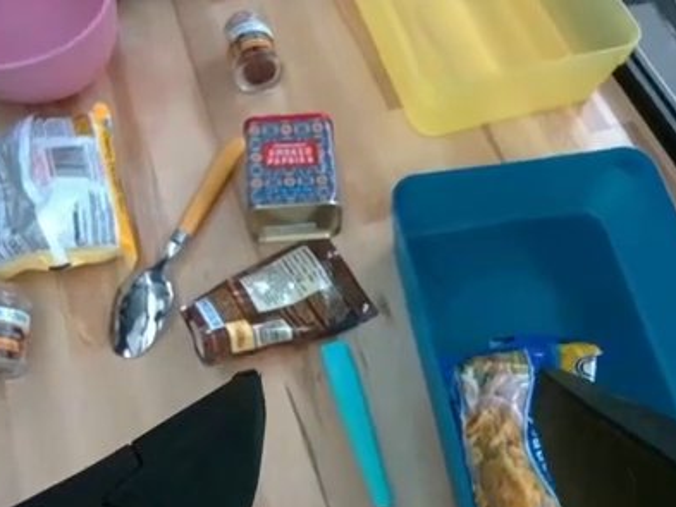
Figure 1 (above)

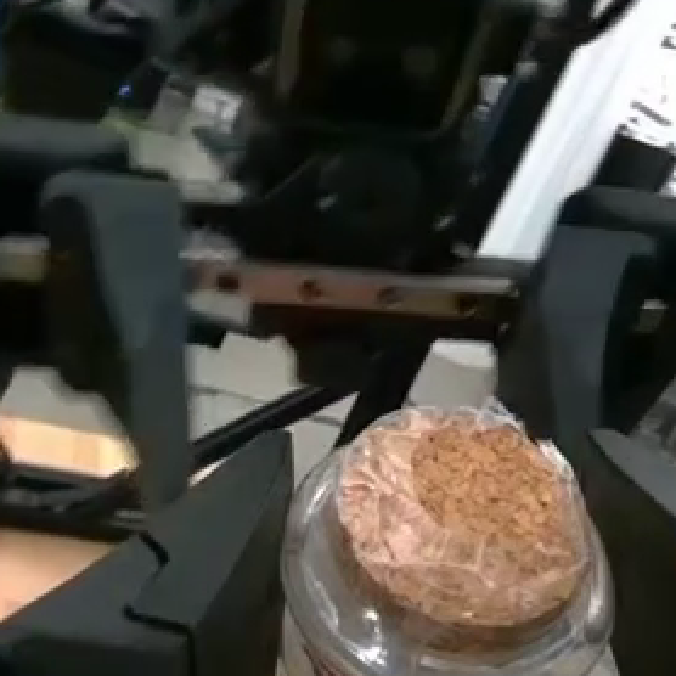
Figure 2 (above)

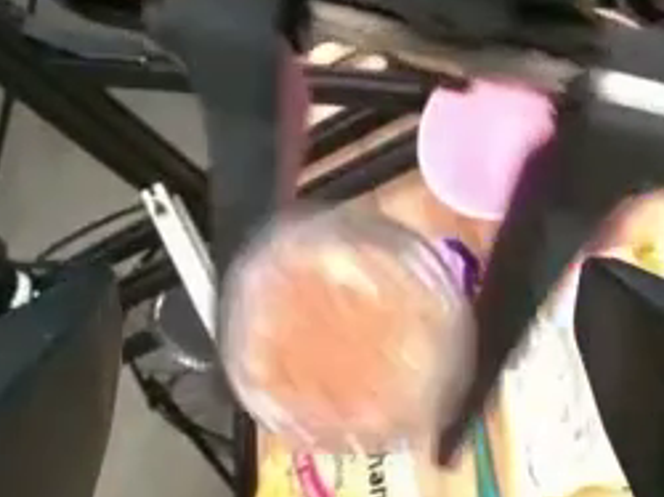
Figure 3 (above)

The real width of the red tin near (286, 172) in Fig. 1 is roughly 64 mm.
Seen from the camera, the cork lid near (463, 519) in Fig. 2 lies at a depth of 84 mm.
